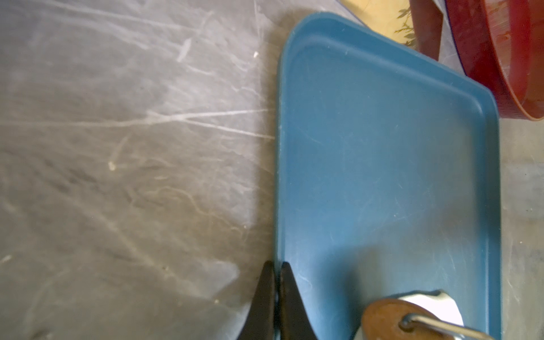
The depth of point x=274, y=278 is 3.4 in.
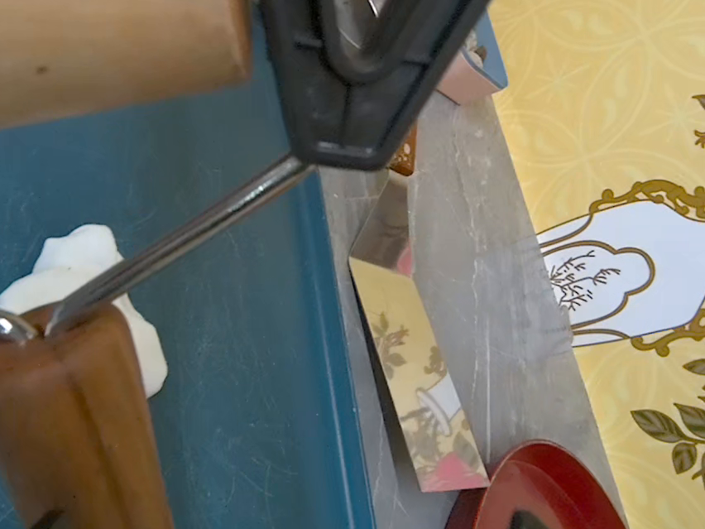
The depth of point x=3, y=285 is 7.5 in.
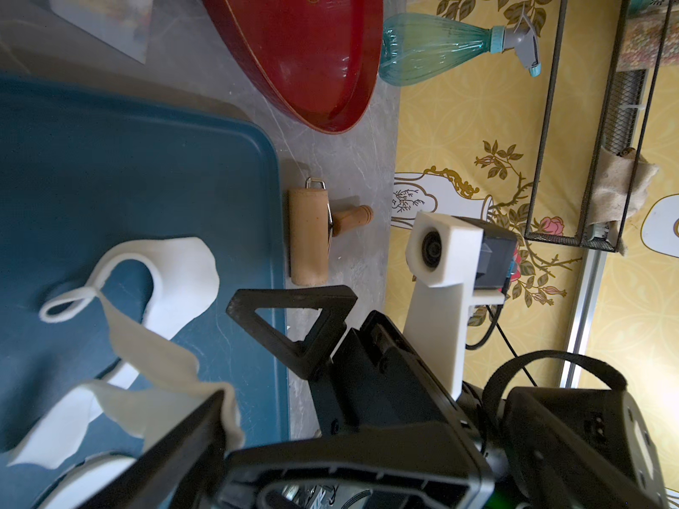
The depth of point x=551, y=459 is 2.8 in.
